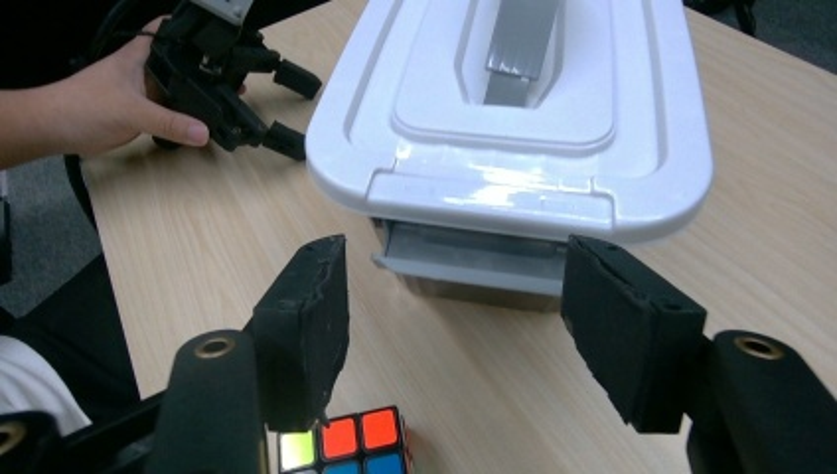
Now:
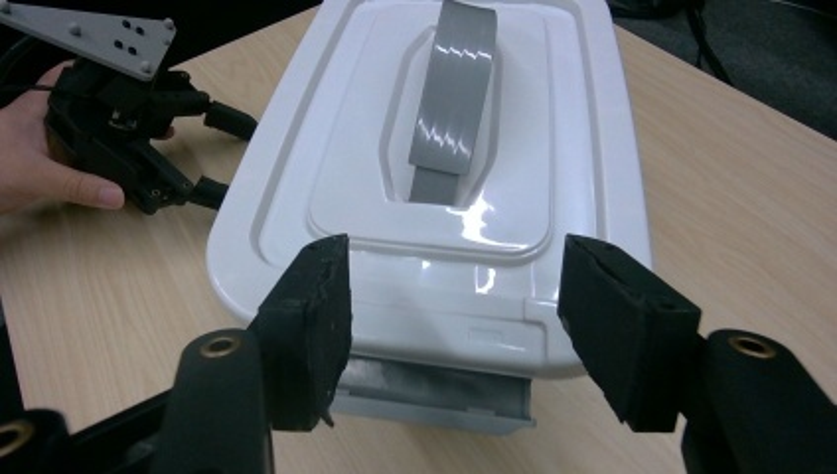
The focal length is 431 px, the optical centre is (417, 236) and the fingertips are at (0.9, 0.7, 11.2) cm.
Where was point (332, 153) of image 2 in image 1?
[412, 66]
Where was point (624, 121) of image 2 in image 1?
[684, 42]
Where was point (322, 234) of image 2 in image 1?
[405, 128]
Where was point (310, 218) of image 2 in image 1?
[395, 116]
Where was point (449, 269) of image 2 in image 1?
[520, 157]
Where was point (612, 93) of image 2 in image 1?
[671, 19]
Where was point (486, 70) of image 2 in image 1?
out of view
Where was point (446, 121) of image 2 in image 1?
[520, 32]
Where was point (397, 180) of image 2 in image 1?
[472, 88]
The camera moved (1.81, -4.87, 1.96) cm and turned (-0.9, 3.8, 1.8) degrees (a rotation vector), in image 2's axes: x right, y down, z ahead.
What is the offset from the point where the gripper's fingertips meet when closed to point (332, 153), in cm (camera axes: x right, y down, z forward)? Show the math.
Same point in image 1: (412, 66)
Lens distortion: small
Without the rotation = (412, 66) rotated by (0.9, -3.8, -1.8) degrees = (378, 58)
Parallax in y = 58 - 153 = -95 px
Pixels from centre = 58 - 236 = -178 px
Depth = (focal length * move down - pixels from centre * move ahead) / parallax = (431 * (-4.87) - (-178) * 1.96) / (-95) = (-2098.97 - (-348.88)) / (-95) = -1750.09 / (-95) = 18.4 cm
Right of the camera = (x - centre x) * depth / focal length = (332 - 417) * 18.4 / 431 = -3.6 cm
Down from the camera = (y - centre y) * depth / focal length = (153 - 236) * 18.4 / 431 = -3.5 cm
Offset = (right, down, depth) - fingertips = (-3.6, -3.5, 18.4) - (0.9, 0.7, 11.2) = (-4.5, -4.2, 7.2) cm
Is that point where the fingertips would close? no
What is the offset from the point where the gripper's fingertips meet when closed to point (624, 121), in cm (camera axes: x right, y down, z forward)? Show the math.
Same point in image 1: (684, 42)
Lens distortion: small
Without the rotation = (684, 42) rotated by (0.9, -3.8, -1.8) degrees = (642, 34)
Parallax in y = 34 - 121 = -87 px
Pixels from centre = 34 - 236 = -202 px
Depth = (focal length * move down - pixels from centre * move ahead) / parallax = (431 * (-4.87) - (-202) * 1.96) / (-87) = (-2098.97 - (-395.92)) / (-87) = -1703.05 / (-87) = 19.6 cm
Right of the camera ≈ 9.5 cm
Down from the camera ≈ -5.3 cm
Offset = (right, down, depth) - fingertips = (9.5, -5.3, 19.6) - (0.9, 0.7, 11.2) = (8.6, -6.0, 8.4) cm
Is that point where the fingertips would close? no
